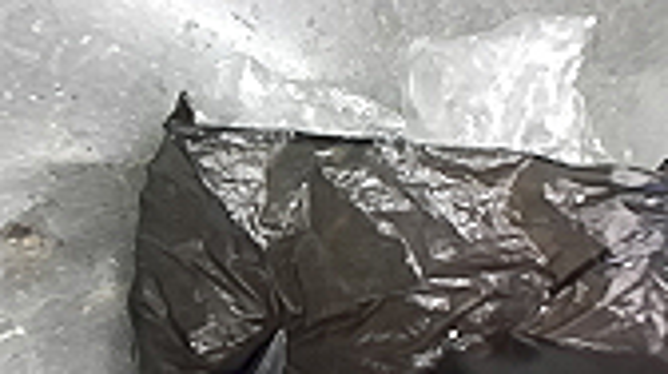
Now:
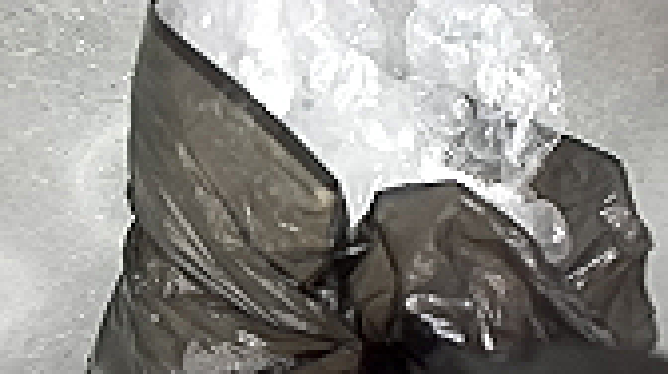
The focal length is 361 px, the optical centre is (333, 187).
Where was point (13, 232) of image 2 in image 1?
out of view
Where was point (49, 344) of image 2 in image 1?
out of view
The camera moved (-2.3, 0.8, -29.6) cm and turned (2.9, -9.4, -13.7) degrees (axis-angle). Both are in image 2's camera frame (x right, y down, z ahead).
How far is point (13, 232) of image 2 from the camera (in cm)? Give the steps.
Same point in image 1: out of view, so can't triangulate
Estimated depth ≈ 40.3 cm
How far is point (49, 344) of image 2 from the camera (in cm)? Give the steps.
Same point in image 1: out of view, so can't triangulate
Estimated depth ≈ 43.2 cm
